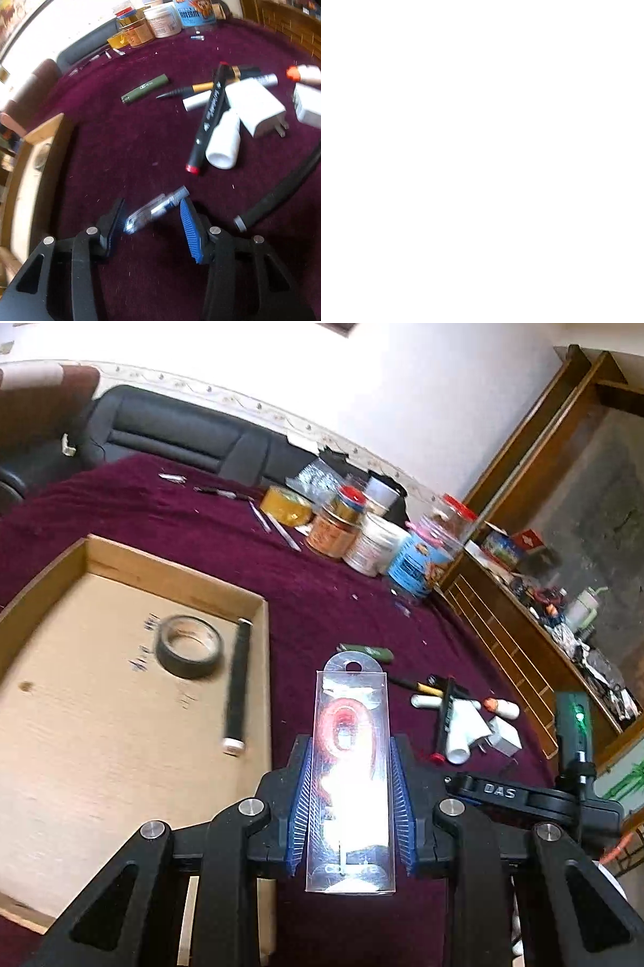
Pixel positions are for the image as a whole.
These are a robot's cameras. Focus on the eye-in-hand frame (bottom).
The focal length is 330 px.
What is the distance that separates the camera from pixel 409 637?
52.3 centimetres

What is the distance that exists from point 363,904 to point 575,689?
1049 mm

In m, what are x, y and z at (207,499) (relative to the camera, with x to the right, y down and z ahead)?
(-0.215, -0.271, 0.544)

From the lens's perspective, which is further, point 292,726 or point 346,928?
point 292,726

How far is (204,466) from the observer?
4.139 feet

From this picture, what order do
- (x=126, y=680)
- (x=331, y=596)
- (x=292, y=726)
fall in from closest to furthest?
(x=126, y=680)
(x=292, y=726)
(x=331, y=596)

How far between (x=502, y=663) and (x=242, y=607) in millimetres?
1114

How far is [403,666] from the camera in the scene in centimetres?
44.1

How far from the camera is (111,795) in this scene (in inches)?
5.82

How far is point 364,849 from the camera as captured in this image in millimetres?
87

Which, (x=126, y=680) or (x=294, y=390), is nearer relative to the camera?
(x=126, y=680)

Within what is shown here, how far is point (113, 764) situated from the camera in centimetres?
16.2

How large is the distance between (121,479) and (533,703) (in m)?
1.310

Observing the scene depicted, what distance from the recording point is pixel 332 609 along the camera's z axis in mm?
458

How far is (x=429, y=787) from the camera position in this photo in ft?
0.271

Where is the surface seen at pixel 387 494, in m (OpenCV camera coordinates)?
(0.134, -0.322, 0.643)

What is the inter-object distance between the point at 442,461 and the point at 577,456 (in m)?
0.811
